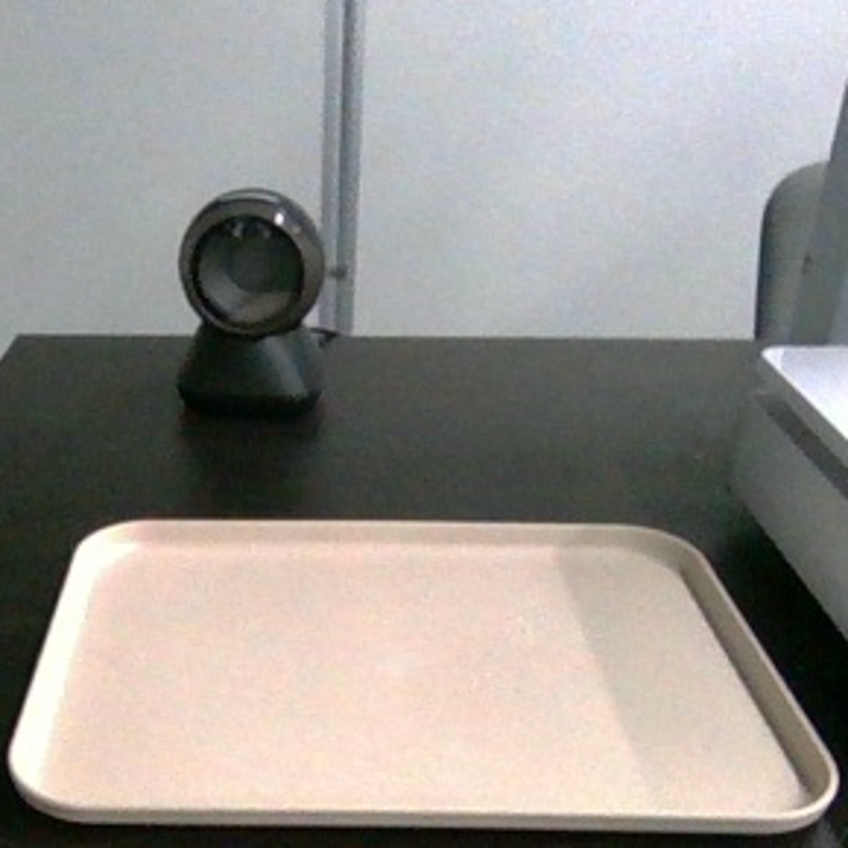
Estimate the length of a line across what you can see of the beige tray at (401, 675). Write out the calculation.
Real span ≈ 30.5 cm
Edges: (37, 670), (780, 681)
Span in pixels = √((780 − 37)² + (681 − 670)²) = 743 px
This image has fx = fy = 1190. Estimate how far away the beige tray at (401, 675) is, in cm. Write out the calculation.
Distance = focal length × real span ÷ span in pixels = 1190 × 30.5 ÷ 743 = 48.8 cm
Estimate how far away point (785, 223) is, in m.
1.072
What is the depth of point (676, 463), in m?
0.692
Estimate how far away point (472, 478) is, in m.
0.680
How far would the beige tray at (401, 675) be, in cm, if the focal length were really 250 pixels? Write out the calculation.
Distance = focal length × real span ÷ span in pixels = 250 × 30.5 ÷ 743 = 10.3 cm
